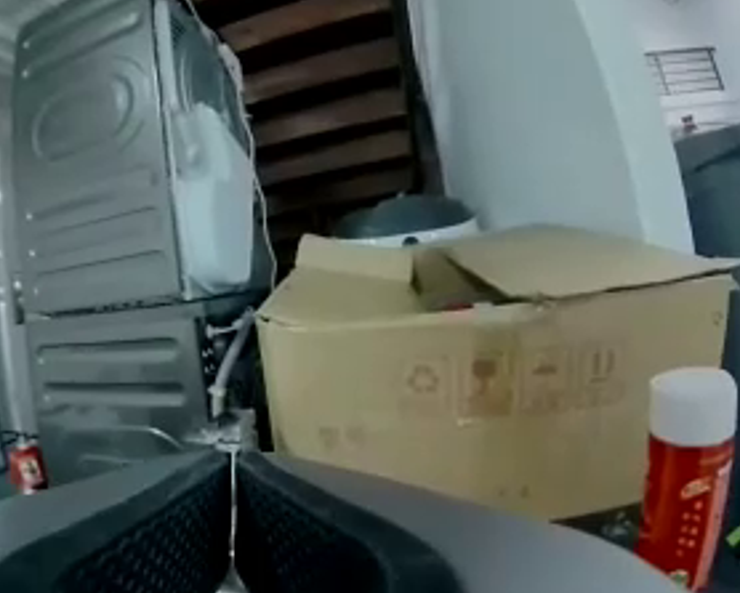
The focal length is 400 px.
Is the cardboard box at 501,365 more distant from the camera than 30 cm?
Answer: yep
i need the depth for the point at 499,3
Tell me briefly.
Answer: Somewhere near 88.4 cm.
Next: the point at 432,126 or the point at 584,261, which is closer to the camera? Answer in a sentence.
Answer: I'd say the point at 584,261.
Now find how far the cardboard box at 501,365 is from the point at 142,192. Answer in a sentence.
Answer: They're about 71.7 cm apart.
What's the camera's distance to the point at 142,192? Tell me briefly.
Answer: Looks like 70.9 cm.
